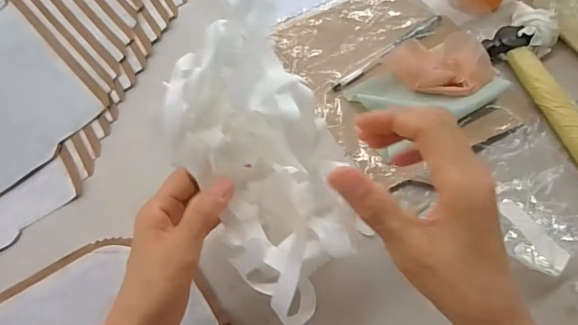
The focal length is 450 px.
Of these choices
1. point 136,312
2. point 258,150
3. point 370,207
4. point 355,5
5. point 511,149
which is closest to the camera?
point 370,207

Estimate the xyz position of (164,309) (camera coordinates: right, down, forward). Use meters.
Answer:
(-0.078, 0.092, 0.280)

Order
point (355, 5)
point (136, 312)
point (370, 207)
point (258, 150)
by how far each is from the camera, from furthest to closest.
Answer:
point (355, 5)
point (258, 150)
point (136, 312)
point (370, 207)

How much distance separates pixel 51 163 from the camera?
17.35 inches

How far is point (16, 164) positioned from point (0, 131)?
0.131 feet

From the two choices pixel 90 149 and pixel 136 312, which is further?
pixel 90 149

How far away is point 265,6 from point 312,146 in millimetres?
302

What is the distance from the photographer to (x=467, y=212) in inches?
9.25

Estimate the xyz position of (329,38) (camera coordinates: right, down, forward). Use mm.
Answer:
(45, -138, 505)

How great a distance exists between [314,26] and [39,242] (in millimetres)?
364

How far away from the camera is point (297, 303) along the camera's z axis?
335 millimetres

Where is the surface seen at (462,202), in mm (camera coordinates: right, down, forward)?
(88, 20, 236)

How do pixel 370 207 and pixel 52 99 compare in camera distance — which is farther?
pixel 52 99

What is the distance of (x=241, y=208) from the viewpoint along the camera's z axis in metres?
0.304

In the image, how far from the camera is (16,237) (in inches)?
16.25

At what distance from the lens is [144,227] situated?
29.6 centimetres

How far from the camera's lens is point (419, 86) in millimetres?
462

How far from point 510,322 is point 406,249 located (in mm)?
67

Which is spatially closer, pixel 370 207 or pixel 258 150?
pixel 370 207

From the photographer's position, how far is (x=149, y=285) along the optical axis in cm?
28.0

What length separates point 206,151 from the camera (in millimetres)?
296

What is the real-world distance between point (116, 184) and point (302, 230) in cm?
23.0

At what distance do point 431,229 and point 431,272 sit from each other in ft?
0.073
